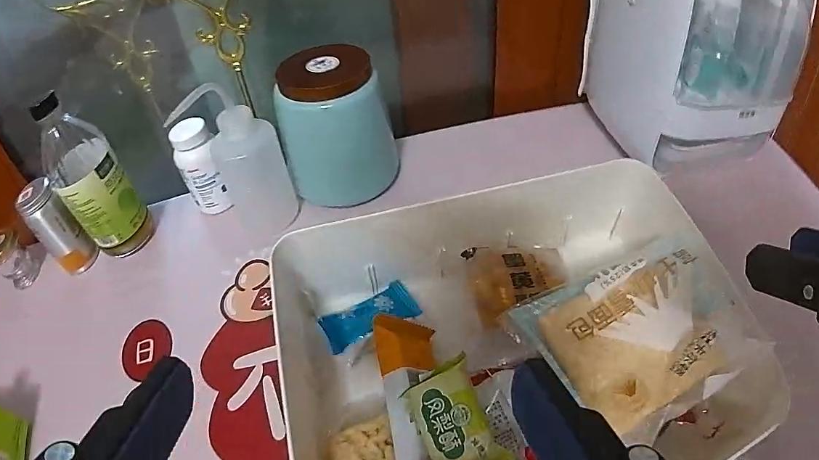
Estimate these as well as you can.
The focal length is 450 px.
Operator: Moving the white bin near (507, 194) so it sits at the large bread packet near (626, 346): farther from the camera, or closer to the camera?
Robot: closer
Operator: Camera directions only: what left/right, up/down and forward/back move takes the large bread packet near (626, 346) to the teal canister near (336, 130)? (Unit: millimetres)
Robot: 173 millimetres to the left, 158 millimetres up, 156 millimetres forward
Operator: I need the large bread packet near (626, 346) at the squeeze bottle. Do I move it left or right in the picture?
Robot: left
